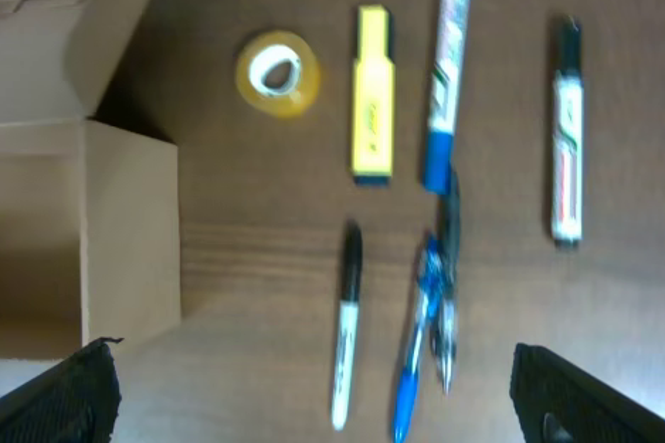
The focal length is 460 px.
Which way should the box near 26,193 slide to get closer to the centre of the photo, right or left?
right

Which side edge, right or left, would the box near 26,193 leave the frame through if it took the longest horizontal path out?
right

